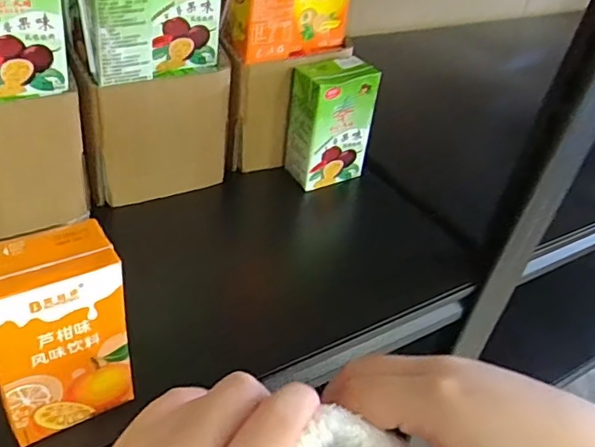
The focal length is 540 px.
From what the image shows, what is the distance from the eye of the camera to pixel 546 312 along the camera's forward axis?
1.048 metres

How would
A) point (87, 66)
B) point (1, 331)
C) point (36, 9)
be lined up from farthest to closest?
point (87, 66) → point (36, 9) → point (1, 331)

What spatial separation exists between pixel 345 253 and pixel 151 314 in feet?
0.830

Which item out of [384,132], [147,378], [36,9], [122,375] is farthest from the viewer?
[384,132]

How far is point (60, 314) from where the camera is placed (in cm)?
24.0

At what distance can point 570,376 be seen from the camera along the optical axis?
1080 mm

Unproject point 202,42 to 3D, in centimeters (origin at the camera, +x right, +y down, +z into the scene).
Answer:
(-7.8, -14.7, 43.5)

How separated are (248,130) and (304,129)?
0.053m

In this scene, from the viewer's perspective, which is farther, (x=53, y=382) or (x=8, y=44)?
(x=8, y=44)

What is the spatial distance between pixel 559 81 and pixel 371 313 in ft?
1.000

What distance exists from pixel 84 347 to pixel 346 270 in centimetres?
37.0

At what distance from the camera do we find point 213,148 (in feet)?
1.563

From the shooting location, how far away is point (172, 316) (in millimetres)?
650

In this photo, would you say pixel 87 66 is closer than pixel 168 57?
Yes

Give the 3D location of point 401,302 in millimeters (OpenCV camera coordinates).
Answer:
(107, 82, 571)

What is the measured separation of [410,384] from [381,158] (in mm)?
1096

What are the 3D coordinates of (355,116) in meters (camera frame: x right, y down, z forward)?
(0.051, -0.096, 0.491)

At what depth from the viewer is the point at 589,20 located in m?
0.354

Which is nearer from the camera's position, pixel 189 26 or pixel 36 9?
pixel 36 9

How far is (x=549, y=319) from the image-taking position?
1051 mm

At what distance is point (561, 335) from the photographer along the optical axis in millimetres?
1062

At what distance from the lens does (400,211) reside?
541mm

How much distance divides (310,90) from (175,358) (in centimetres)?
38.0
